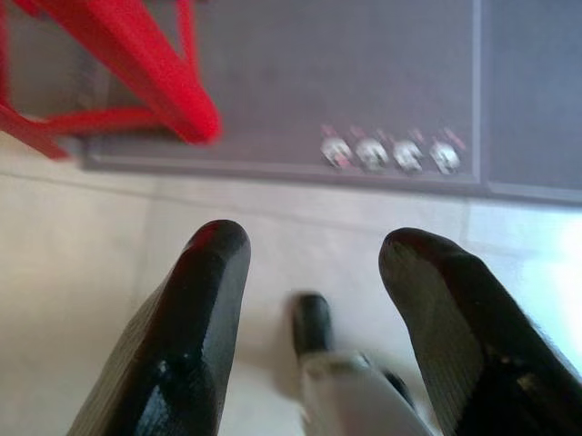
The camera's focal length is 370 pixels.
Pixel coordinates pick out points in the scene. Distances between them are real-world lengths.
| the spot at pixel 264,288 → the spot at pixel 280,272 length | 4.1 cm |
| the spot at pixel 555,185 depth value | 68.6 cm |
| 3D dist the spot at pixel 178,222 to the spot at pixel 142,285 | 13.7 cm |
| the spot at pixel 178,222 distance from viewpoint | 70.9 cm |
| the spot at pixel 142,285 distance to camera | 70.1 cm |
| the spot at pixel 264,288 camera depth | 67.8 cm |
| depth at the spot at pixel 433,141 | 69.4 cm |
